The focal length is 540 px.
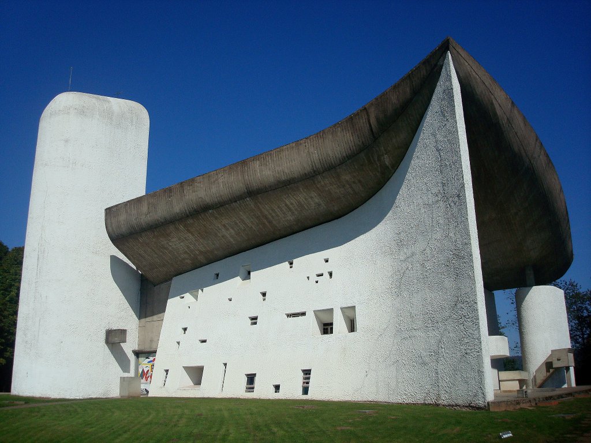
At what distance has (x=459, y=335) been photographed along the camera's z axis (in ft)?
33.8

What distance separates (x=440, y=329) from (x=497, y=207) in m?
6.50

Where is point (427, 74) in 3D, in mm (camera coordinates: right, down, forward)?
(2832, -3153, 11516)

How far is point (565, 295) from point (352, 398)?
24980 mm

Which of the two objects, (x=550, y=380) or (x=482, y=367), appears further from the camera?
(x=550, y=380)

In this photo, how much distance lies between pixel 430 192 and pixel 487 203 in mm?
4837

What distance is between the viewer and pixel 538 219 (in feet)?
53.8

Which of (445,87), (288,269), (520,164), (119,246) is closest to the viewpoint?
(445,87)

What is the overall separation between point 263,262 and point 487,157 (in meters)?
7.47

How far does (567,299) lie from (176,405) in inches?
1072

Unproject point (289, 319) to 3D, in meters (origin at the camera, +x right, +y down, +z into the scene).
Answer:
(-0.17, 2.82, 15.51)

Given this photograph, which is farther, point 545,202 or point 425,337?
point 545,202

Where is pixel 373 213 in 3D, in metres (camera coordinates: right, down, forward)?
(2.07, -0.22, 14.33)

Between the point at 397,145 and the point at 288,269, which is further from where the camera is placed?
the point at 288,269

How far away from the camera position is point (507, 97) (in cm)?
1240

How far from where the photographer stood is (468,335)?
1009cm

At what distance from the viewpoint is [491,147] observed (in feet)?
43.3

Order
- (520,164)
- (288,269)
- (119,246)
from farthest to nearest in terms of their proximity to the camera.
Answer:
(119,246) → (288,269) → (520,164)

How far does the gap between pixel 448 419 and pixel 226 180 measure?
9.82m

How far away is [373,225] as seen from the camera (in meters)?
14.1

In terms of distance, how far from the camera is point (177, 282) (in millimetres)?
19859

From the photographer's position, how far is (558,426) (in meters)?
7.53

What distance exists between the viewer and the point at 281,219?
53.4 feet
